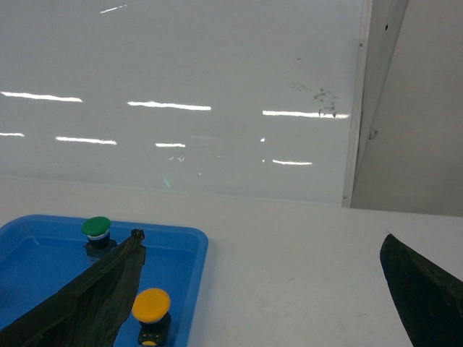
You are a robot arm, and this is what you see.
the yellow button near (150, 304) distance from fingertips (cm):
24.4
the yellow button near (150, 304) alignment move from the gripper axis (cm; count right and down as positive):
(-9.8, 18.9)
